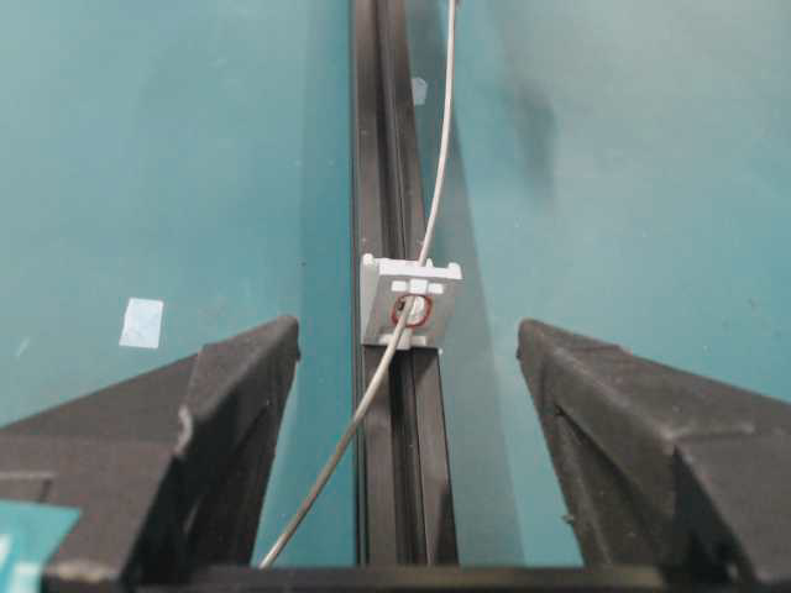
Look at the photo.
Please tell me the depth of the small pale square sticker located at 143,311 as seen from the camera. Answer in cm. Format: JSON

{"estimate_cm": 23.8}

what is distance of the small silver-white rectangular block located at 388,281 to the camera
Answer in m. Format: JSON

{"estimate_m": 0.179}

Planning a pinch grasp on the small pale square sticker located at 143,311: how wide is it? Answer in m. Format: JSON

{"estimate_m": 0.010}

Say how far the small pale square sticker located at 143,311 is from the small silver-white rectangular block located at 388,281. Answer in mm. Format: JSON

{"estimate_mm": 94}

